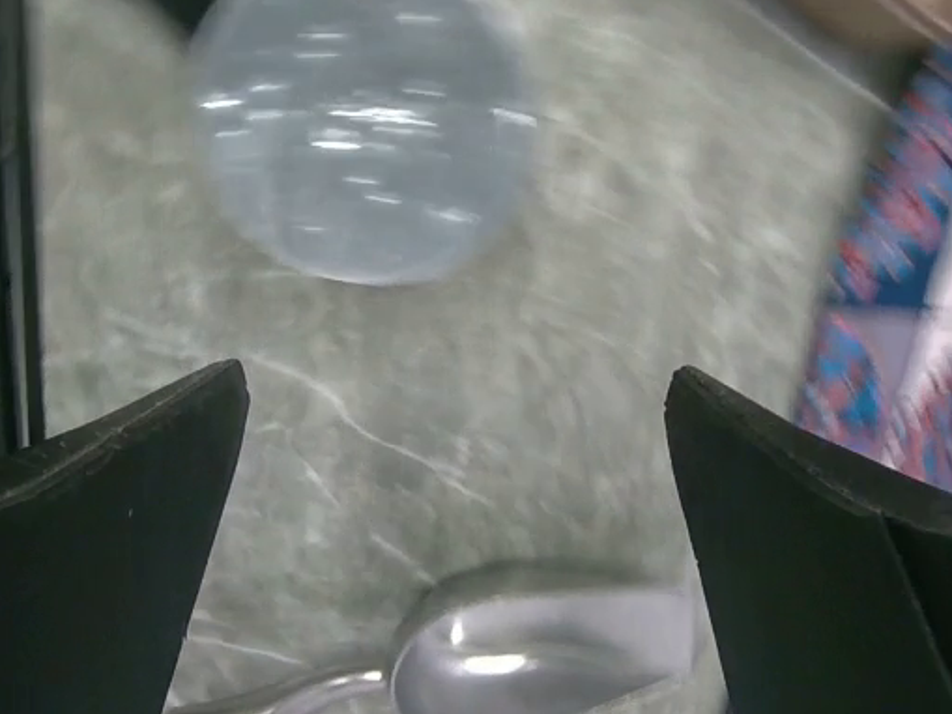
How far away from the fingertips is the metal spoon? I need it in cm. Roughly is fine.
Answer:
26 cm.
